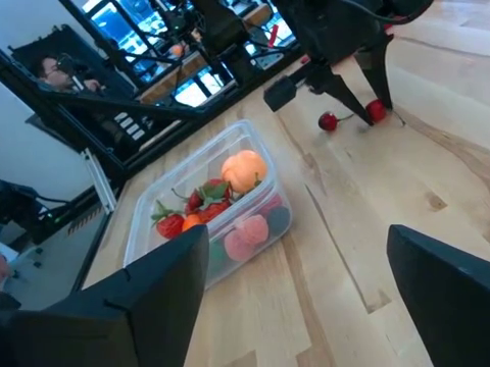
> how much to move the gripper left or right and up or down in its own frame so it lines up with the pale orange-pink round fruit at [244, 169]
left: 4.8 cm, down: 6.1 cm
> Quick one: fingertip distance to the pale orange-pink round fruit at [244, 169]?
~26.7 cm
